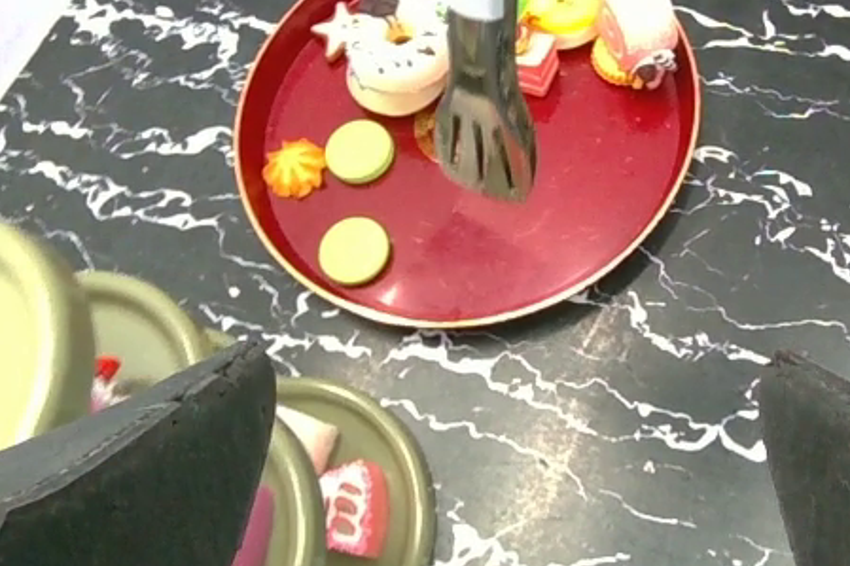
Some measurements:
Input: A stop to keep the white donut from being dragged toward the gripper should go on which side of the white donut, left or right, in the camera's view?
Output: Right.
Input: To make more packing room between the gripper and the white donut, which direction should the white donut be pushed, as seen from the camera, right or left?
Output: Left.
